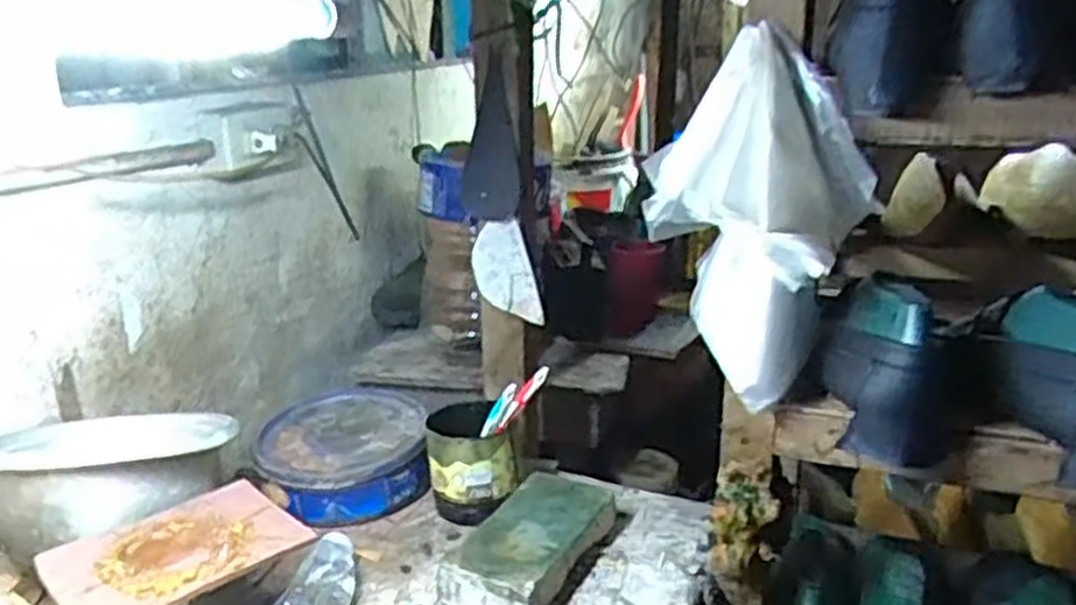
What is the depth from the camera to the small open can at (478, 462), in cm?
89.6
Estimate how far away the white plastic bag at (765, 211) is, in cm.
67.4
